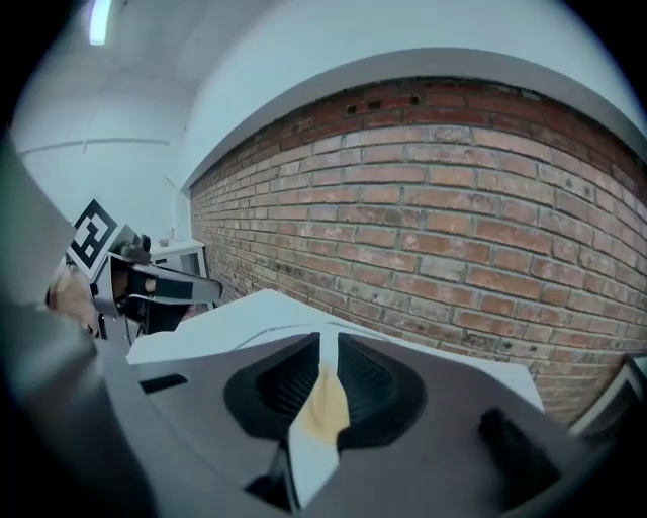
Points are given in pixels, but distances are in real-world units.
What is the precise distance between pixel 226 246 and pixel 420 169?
117.7 cm

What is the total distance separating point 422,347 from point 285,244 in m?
0.583

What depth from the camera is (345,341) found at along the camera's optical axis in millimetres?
95

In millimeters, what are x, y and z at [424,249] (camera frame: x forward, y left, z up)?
(354, -255, 24)

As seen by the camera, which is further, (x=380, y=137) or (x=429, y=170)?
(x=380, y=137)

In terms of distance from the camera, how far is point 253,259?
804 millimetres

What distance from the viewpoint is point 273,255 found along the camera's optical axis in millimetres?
691

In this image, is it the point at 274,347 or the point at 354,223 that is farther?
the point at 354,223

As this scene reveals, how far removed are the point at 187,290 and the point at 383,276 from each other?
43.4cm

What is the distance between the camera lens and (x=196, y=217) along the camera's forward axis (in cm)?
146.9

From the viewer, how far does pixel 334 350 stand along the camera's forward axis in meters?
0.290

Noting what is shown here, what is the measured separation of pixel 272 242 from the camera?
0.680 meters

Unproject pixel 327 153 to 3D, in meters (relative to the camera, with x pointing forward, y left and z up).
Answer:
(0.456, -0.006, 0.356)

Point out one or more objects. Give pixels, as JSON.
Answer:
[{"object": "sponge", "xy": [326, 405]}]

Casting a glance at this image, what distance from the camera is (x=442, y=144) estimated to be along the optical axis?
27.5cm

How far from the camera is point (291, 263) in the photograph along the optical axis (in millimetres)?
631

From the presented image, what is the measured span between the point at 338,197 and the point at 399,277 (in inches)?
11.97

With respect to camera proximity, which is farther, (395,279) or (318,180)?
(318,180)
